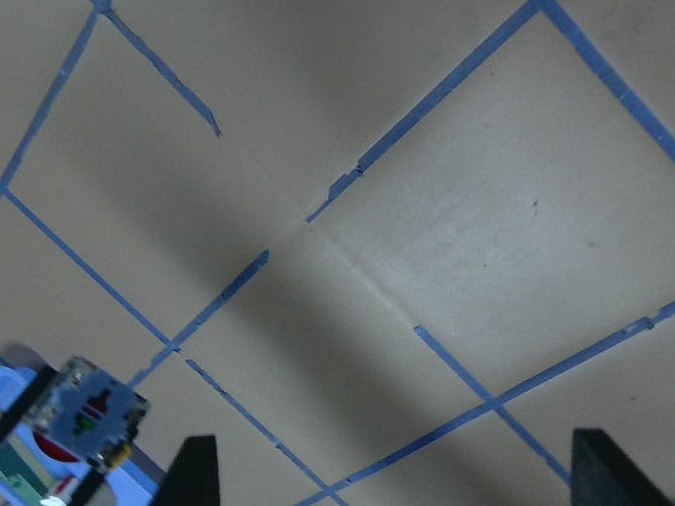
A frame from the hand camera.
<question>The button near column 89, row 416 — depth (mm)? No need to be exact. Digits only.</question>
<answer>235</answer>
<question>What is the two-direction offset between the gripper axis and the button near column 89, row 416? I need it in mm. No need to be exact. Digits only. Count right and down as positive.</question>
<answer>(-118, 22)</answer>
